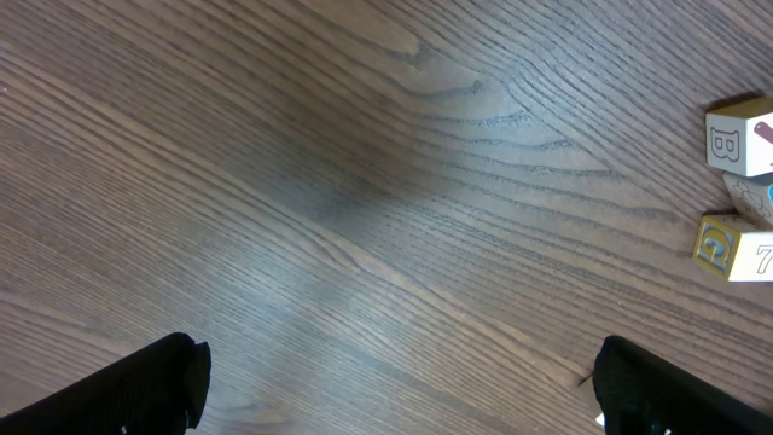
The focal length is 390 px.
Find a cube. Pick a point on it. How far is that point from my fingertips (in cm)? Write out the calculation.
Where the fingertips would meet: at (384, 357), depth ≈ 9.5 cm
Cube: at (739, 125), depth ≈ 19.2 cm
Forward = object depth - fingertip depth = 19.2 - 9.5 = 9.7 cm
Right of the fingertips ≈ 17.5 cm
Down from the fingertips ≈ -8.0 cm
Total distance = √(forward² + right² + down²) = √(9.7² + 17.5² + (-8.0)²) = 21.5 cm
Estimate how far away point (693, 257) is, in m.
0.24
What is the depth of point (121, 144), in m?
0.23
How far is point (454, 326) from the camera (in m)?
0.27
